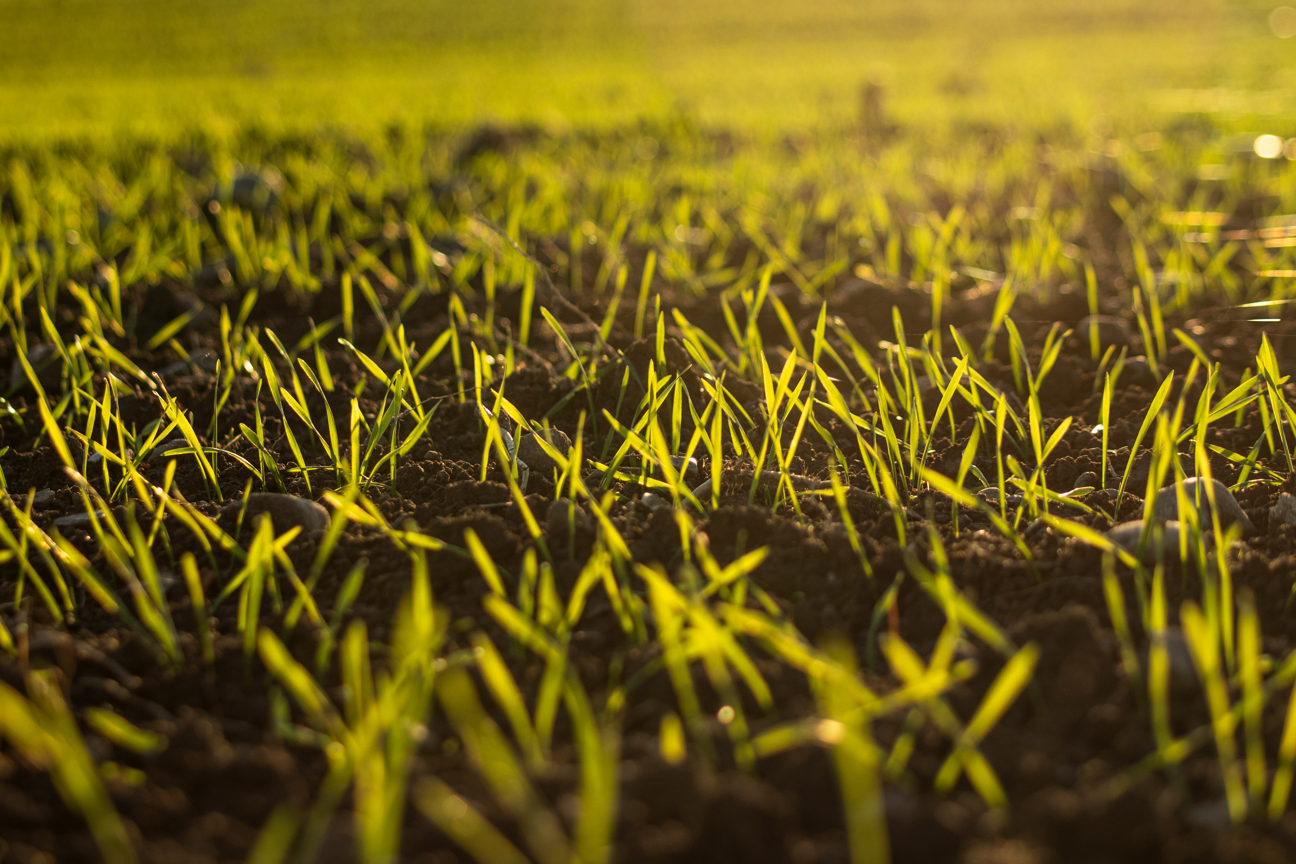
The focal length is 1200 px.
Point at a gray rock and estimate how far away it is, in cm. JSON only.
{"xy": [281, 512], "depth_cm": 53.4}
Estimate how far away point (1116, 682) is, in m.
0.432
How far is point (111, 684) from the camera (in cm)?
43.7
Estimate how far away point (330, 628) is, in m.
0.468
